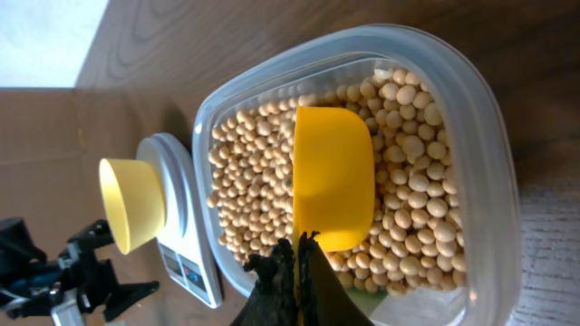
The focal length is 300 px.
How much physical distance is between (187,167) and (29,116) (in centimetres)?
90.0

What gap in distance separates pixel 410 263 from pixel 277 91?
0.309ft

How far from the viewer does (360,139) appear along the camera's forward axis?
0.379 ft

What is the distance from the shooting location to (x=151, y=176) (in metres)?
0.350

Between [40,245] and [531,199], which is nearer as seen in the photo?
[531,199]

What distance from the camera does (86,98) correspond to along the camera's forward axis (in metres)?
0.813

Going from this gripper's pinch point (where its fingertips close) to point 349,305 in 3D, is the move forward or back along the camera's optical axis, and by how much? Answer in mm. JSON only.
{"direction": "back", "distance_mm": 34}

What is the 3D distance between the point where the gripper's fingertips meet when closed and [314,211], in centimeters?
2.3

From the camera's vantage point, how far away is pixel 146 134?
481 millimetres

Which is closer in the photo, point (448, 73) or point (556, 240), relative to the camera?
point (448, 73)

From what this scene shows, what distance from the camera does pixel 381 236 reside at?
12.5 centimetres

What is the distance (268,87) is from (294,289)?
0.091 meters

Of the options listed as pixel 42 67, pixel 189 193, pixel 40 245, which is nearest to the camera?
pixel 189 193

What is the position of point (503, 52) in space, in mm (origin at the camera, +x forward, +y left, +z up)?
(123, -91, 46)

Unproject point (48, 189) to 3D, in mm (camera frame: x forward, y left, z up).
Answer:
(918, 753, -89)

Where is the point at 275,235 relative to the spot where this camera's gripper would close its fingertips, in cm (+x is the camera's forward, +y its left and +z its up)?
(6.2, 0.6, -0.5)

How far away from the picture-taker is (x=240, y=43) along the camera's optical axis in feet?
0.841

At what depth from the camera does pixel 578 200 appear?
114 millimetres

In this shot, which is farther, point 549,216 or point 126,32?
point 126,32

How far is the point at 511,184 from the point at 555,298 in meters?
0.094

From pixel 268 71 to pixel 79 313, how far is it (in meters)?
0.425

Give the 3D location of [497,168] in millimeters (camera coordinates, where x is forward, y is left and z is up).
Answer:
(71, -51, -2)

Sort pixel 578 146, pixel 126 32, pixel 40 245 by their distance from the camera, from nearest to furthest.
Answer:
1. pixel 578 146
2. pixel 126 32
3. pixel 40 245

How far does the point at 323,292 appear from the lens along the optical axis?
0.066 meters

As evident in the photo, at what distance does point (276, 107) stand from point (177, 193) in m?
0.228

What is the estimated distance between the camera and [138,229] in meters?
0.326

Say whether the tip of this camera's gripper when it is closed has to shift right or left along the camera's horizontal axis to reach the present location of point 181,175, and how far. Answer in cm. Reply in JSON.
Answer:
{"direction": "left", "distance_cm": 12.1}
